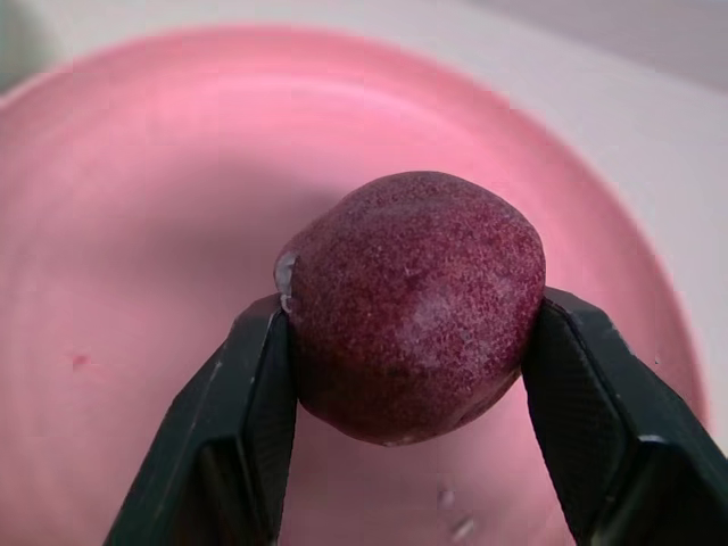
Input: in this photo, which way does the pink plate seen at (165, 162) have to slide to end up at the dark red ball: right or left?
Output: right
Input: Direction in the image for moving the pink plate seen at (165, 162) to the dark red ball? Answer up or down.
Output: down
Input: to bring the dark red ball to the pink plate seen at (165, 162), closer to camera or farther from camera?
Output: farther
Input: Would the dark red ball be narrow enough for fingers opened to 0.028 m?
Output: no
